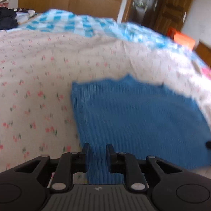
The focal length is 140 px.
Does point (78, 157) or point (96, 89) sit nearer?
point (78, 157)

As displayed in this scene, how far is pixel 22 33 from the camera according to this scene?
45.3 centimetres

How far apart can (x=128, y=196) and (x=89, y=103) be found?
7.82 inches

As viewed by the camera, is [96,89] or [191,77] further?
[191,77]

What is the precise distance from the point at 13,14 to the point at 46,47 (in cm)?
57.8

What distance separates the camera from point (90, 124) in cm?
20.3

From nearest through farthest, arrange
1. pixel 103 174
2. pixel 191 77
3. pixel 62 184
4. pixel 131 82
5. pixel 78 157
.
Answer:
pixel 62 184, pixel 78 157, pixel 103 174, pixel 131 82, pixel 191 77

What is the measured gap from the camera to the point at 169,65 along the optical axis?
1.598ft

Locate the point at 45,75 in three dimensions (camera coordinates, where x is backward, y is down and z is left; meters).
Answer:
(-0.287, -0.072, 0.139)

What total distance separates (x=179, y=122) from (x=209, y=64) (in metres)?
1.560

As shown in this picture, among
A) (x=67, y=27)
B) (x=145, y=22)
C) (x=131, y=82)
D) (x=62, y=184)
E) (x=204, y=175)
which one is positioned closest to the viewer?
(x=62, y=184)

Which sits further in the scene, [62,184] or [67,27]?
[67,27]

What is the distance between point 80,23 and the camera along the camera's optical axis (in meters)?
0.729

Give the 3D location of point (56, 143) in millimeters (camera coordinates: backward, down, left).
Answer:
(-184, 56, 72)

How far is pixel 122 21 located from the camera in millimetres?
2404

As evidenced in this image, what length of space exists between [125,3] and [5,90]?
2810 millimetres

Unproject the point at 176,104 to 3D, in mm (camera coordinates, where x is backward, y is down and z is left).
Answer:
(-301, -5, -174)

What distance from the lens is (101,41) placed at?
50.5cm

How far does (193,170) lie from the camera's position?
185mm

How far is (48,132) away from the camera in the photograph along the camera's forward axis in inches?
7.63

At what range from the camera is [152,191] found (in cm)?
5.4

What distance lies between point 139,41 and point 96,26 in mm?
271

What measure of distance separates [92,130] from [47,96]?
0.395ft
